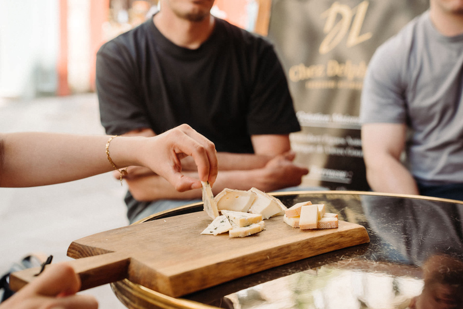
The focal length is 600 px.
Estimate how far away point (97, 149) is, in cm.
93.0
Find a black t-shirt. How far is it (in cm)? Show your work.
Pixel: (194, 86)
Endpoints: (96, 75), (290, 96)
Size in pixels = √((290 − 96)² + (96 − 75)²) = 195 px
Actual size ≈ 43.2 cm
Distance from the camera = focal length × actual size / size in pixels = 600 × 43.2 / 195 = 132.9 cm
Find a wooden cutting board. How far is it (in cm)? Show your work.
Pixel: (193, 252)
Endpoints: (12, 274), (367, 238)
Size in pixels = √((367 − 12)² + (274 − 238)²) = 357 px
Actual size ≈ 44.0 cm
Distance from the camera = focal length × actual size / size in pixels = 600 × 44.0 / 357 = 73.9 cm
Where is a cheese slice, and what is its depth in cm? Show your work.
Pixel: (234, 200)
Endpoints: (215, 200), (255, 198)
Size in pixels = √((255 − 215)² + (200 − 198)²) = 40 px
Actual size ≈ 5.9 cm
Distance from the camera = focal length × actual size / size in pixels = 600 × 5.9 / 40 = 88.5 cm
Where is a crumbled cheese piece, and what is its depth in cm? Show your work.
Pixel: (241, 218)
Endpoints: (222, 213), (261, 220)
Size in pixels = √((261 − 222)² + (220 − 213)²) = 40 px
Actual size ≈ 5.5 cm
Distance from the camera = focal length × actual size / size in pixels = 600 × 5.5 / 40 = 82.5 cm
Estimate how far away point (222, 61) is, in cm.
136.5
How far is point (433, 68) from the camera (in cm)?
146.8
